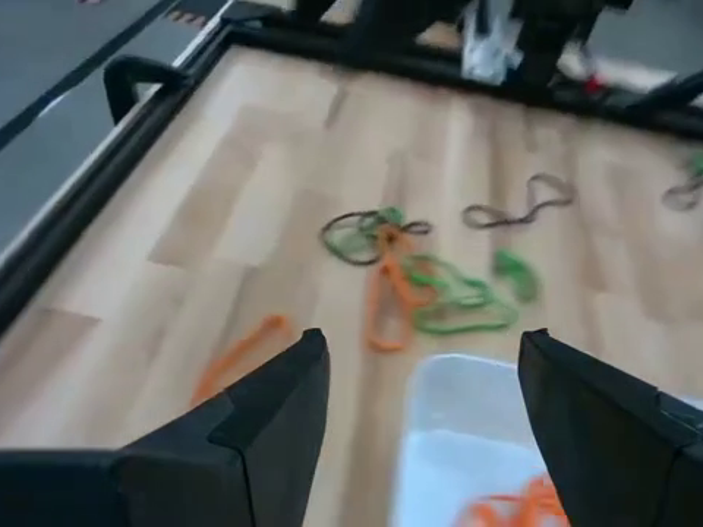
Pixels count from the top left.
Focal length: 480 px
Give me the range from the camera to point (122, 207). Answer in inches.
Its depth is about 15.5 inches.

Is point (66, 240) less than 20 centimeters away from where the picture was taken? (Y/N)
N

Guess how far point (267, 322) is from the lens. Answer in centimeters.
Maybe 33.6 centimeters.

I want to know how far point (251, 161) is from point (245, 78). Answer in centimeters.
I get 14.5 centimeters.

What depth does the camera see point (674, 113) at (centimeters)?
Close to 55.5 centimeters.

